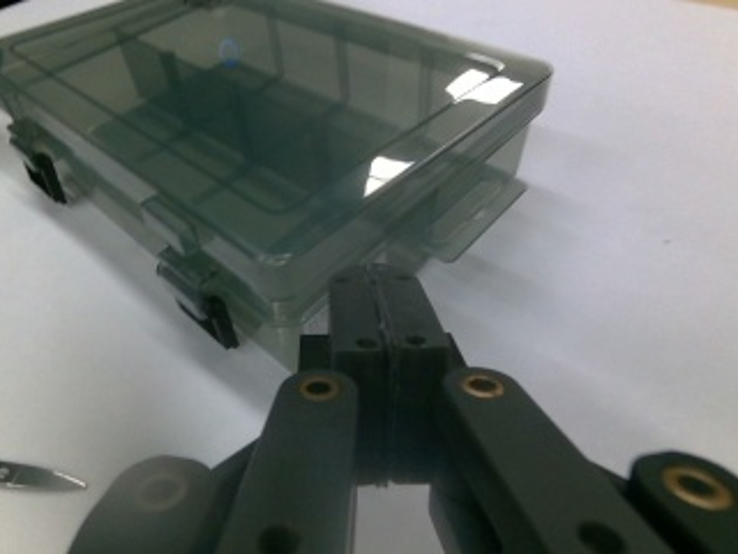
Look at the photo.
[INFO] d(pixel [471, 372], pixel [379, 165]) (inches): 3.3
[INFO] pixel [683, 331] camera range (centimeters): 16.3
